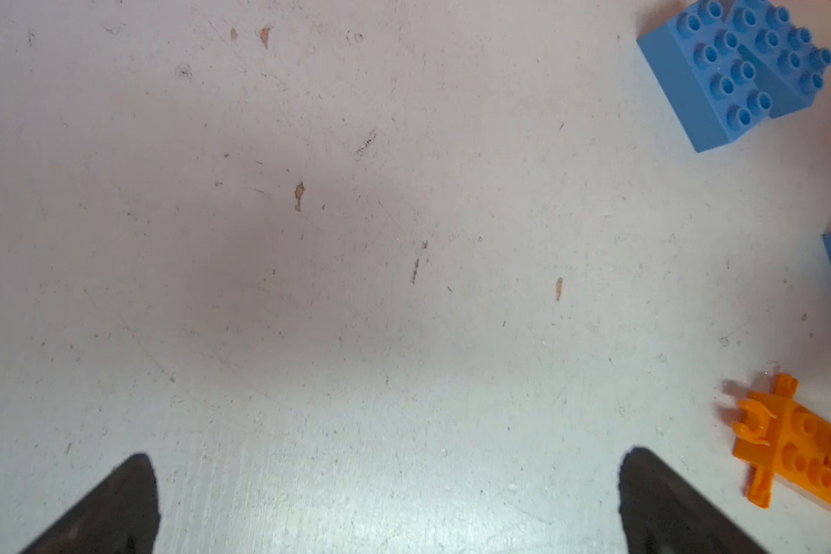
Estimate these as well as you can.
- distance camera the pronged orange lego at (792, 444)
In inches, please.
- About 8.5 in from the camera.
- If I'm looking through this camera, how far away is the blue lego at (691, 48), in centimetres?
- I'd estimate 22.2 cm.
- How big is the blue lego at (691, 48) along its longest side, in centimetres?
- Maybe 6.2 cm.
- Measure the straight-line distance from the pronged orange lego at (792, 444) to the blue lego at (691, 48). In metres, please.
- Looks like 0.180 m.
